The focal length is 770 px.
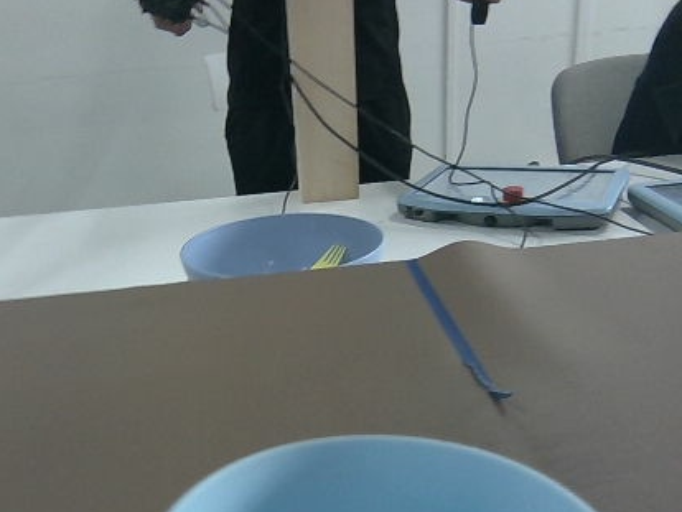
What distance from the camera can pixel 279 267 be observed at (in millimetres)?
802

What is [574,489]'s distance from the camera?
1.145 feet

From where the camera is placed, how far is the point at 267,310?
0.57 m

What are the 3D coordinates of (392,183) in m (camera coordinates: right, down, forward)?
(0.087, -0.121, 1.305)

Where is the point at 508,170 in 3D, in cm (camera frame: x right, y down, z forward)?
(25.8, -13.1, 120.9)

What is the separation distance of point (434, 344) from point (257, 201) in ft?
2.58

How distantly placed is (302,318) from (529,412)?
7.66 inches

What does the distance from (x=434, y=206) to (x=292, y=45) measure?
1.068 feet

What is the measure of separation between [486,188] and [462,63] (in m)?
1.47

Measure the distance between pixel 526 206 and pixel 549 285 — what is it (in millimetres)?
469

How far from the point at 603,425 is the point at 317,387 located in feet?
0.53

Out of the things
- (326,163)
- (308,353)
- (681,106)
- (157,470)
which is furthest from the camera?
(681,106)

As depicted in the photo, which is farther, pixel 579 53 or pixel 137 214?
pixel 579 53

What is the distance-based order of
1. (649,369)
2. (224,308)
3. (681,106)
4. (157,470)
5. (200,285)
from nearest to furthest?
1. (157,470)
2. (649,369)
3. (224,308)
4. (200,285)
5. (681,106)

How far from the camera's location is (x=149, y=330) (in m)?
0.55

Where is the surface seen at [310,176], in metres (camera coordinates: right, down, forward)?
(-0.048, -0.124, 1.219)

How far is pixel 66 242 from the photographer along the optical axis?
1105 mm

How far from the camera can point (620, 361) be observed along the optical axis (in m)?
0.46

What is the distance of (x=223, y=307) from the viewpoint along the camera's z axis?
0.58 m

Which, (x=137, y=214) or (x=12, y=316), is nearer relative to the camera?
(x=12, y=316)

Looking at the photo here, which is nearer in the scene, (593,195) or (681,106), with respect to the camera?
(593,195)

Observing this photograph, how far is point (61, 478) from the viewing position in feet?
1.25

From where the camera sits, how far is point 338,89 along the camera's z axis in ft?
3.90
